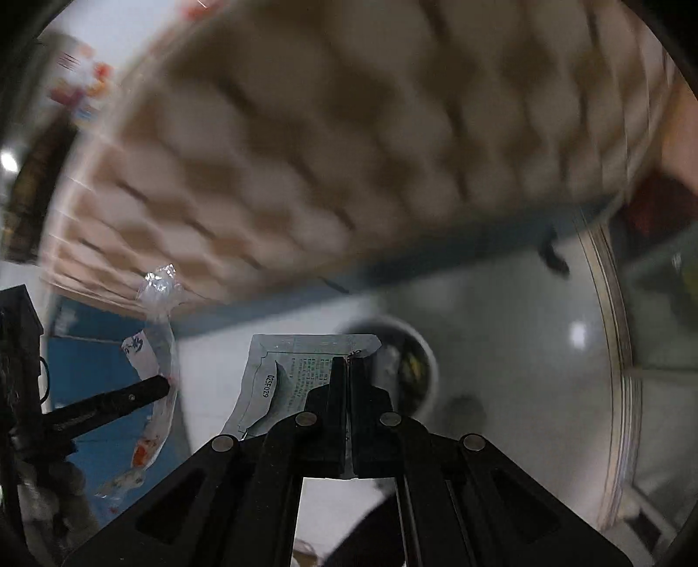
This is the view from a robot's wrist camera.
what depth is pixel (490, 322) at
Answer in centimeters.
About 71.1 cm from the camera.
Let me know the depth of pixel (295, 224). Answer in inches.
10.5 in from the camera.
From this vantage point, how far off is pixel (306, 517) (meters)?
0.792 m.
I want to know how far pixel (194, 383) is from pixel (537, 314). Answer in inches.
Just about 55.1 in.
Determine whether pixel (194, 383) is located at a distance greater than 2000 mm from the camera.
no
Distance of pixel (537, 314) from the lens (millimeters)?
Depth: 660 mm.
